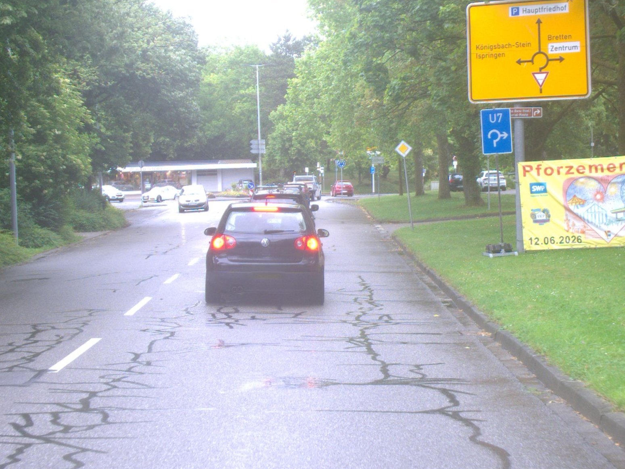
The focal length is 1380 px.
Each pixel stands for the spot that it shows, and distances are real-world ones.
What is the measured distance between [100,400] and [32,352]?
10.5ft

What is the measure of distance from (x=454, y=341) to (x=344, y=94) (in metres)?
56.6

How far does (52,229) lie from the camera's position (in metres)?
42.7

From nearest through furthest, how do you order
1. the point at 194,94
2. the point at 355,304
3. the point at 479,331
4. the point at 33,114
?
the point at 479,331 → the point at 355,304 → the point at 33,114 → the point at 194,94

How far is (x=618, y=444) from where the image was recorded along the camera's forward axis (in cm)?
910

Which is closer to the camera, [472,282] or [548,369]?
[548,369]

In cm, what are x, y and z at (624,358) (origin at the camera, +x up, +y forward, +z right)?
(-106, 1192, 269)

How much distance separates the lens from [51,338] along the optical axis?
1560 centimetres

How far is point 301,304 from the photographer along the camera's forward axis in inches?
793

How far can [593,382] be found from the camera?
11.0m

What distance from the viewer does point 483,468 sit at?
8134mm

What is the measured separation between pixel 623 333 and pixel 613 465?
5076 millimetres

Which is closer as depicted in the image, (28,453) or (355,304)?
(28,453)

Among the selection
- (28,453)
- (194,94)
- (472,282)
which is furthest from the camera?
(194,94)

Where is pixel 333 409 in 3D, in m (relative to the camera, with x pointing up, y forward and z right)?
(-1.31, 10.42, 0.16)

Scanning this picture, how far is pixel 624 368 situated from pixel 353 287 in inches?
490

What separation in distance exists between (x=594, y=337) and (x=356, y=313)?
5.88m

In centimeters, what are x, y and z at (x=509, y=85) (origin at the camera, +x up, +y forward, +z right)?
(298, 2791, 398)

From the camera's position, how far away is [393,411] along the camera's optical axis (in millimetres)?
10387

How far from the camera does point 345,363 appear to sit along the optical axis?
13.3 metres

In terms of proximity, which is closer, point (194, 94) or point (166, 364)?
point (166, 364)

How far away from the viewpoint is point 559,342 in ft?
43.2

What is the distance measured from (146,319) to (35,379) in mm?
5860
